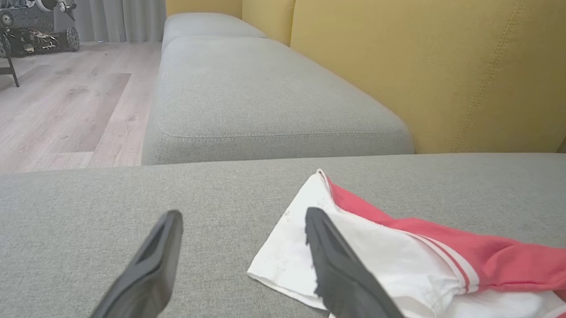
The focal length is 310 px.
What is the distance between the camera and the point at <180, 14>? Roughly is fine.
2408mm.

Tell me how far into the scene the point at <125, 28> sits, measured from the camera. Roughly is fine.
3196mm.

What distance is the point at <332, 36> from the camera at? Roughly is fine.
1160mm.

